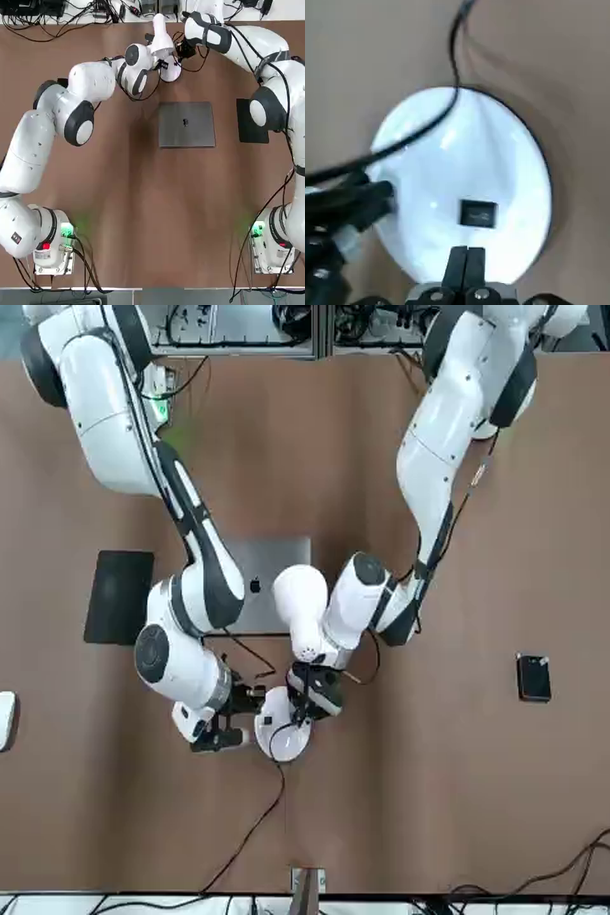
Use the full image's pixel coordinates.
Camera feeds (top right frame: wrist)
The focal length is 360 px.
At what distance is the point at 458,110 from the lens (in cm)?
23.0

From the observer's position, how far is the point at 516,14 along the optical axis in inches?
8.71

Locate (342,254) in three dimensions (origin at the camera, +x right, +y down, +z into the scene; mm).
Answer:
(-63, 56, 204)

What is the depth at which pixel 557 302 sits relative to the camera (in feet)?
0.33

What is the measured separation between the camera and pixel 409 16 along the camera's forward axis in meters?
0.26

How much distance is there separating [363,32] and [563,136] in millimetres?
172

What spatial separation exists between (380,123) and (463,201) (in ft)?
0.30

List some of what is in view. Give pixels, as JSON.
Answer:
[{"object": "black cord", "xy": [453, 43]}]

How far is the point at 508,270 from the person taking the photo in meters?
0.22

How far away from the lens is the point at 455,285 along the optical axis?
0.398 feet

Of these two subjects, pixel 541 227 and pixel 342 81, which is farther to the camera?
pixel 342 81

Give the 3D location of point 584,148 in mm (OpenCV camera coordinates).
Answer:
(77, -2, 211)

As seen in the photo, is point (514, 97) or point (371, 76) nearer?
point (514, 97)

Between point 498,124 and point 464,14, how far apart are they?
0.08m

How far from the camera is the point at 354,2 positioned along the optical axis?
0.28 metres

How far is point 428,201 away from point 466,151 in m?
0.04

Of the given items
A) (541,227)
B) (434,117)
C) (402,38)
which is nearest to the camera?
(541,227)

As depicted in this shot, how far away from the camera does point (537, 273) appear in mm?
231
